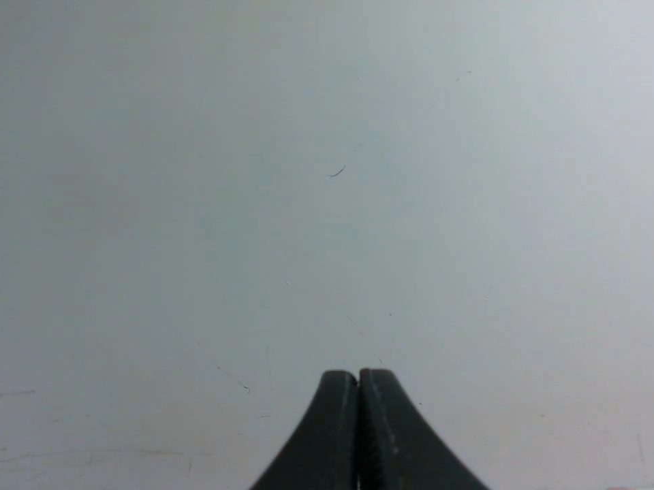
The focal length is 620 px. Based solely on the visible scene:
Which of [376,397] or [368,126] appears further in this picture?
[368,126]

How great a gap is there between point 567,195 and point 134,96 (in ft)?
1.74

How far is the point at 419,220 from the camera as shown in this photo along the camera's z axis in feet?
2.40

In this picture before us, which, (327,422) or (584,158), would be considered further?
(584,158)

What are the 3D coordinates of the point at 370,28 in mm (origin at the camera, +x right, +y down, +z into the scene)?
(50, -247, 710)

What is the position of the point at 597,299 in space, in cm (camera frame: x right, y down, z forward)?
(31.0, 6.3, 70.5)

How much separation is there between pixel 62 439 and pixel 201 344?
25.7cm

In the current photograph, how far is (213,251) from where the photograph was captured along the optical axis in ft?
2.59

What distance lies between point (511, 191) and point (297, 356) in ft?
1.09

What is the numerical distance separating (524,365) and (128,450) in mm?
545

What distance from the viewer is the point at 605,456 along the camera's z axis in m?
0.74

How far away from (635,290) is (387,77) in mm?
372

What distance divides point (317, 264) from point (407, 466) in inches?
26.98

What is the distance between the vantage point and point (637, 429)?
0.72m

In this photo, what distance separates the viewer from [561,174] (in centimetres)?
69.2

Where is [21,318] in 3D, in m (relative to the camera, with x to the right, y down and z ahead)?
(-0.419, 0.101, 0.859)

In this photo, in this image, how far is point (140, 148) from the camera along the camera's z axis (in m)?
0.79

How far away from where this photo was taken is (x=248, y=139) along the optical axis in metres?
0.76

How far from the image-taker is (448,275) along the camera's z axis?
0.73 meters

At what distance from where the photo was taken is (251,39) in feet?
2.43

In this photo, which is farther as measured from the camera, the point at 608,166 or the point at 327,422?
the point at 608,166
